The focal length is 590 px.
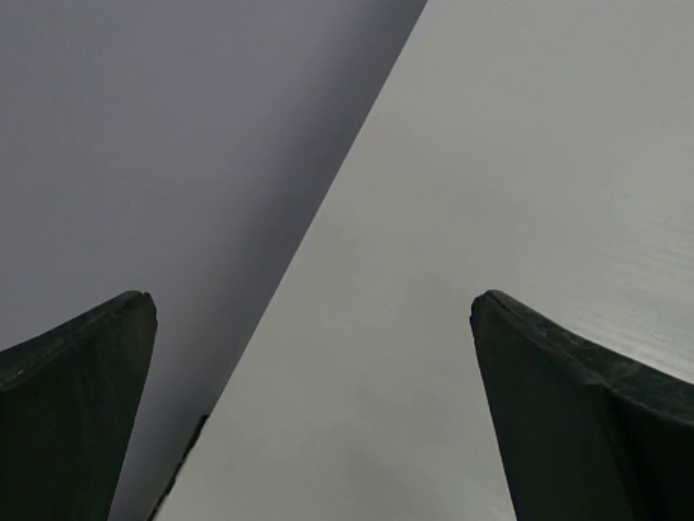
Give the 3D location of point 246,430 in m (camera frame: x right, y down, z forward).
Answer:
(-0.052, 0.088, 0.309)

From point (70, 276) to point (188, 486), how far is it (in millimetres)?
127

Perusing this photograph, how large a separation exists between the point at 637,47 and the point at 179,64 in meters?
0.220

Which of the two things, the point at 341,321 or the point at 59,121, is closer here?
the point at 59,121

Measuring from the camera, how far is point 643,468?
0.244 feet

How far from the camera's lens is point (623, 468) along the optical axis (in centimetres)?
7.9

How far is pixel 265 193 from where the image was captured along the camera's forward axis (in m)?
0.355

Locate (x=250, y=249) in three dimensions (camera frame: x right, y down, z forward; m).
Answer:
(-0.058, -0.007, 0.355)

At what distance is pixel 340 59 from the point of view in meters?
0.365

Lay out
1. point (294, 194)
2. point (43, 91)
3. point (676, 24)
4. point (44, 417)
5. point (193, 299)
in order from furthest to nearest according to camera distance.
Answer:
1. point (294, 194)
2. point (193, 299)
3. point (676, 24)
4. point (43, 91)
5. point (44, 417)

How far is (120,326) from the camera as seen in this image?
0.124m

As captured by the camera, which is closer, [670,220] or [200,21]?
[670,220]

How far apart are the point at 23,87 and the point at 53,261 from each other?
0.080 m

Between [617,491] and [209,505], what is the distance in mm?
265

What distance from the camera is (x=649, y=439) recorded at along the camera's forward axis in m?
0.073

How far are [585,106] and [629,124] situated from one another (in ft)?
0.074

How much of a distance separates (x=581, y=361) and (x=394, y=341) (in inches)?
7.48

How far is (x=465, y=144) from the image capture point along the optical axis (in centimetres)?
30.3

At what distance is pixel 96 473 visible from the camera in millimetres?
112

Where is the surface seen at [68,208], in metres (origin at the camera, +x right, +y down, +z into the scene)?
(-0.129, -0.024, 0.269)

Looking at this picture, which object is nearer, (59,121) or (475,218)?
(59,121)

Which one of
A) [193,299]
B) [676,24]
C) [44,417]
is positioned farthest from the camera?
[193,299]

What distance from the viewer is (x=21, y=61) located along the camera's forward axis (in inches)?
9.14
